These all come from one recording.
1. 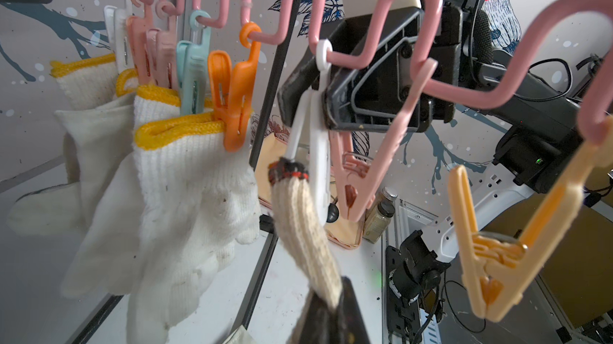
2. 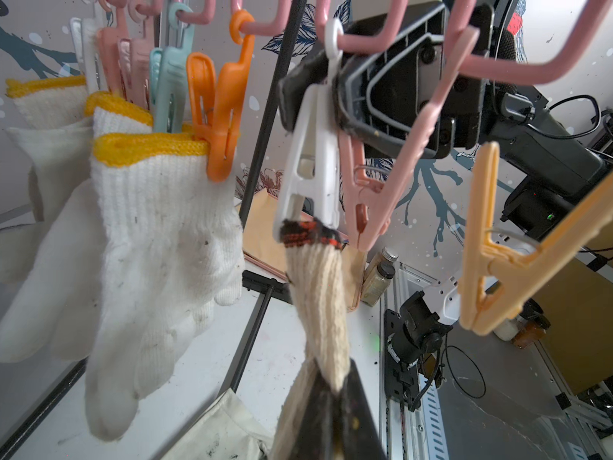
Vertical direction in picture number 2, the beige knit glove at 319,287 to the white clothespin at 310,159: up.
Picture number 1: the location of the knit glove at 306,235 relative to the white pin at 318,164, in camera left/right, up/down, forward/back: 0.1 in left, 0.8 in down and 1.0 in back
